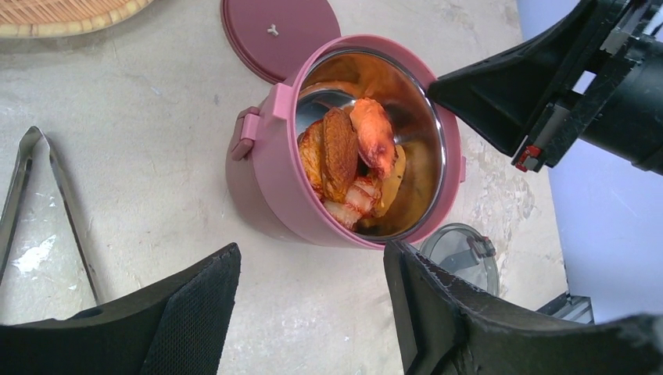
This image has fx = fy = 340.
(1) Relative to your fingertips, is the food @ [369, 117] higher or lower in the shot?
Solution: higher
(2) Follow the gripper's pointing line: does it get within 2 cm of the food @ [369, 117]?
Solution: no
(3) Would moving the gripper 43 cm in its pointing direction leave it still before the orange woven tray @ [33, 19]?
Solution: no
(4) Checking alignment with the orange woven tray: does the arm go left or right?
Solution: left
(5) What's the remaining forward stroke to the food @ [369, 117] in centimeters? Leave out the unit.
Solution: 13.2
